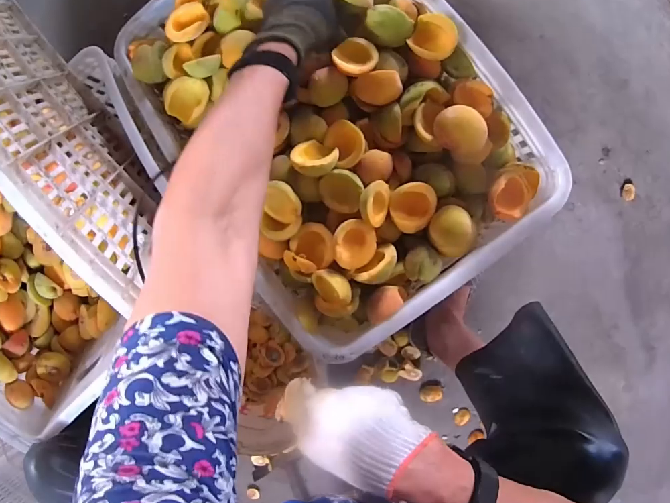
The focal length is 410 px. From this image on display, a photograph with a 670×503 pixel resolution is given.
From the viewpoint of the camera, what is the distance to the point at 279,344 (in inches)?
26.04

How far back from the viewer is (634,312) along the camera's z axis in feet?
2.24

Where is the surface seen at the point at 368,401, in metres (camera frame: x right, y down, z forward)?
(0.026, 0.120, 0.316)

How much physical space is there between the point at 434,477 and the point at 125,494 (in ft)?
0.70

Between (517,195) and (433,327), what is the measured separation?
0.30 meters

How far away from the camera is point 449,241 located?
427mm

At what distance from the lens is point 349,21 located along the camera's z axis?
17.18 inches

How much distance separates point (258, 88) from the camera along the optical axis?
1.059 feet

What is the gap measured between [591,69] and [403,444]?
0.73 m

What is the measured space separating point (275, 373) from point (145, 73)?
1.627ft

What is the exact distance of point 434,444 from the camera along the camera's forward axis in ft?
0.93

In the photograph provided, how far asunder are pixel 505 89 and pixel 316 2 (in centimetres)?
22.4

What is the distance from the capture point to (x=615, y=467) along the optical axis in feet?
0.94

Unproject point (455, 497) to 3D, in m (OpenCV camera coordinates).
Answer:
(0.086, 0.185, 0.259)

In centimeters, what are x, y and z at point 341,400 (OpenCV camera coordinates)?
(0.4, 12.0, 31.8)

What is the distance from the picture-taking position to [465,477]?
0.27 metres

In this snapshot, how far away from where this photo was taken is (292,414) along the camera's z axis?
335 millimetres
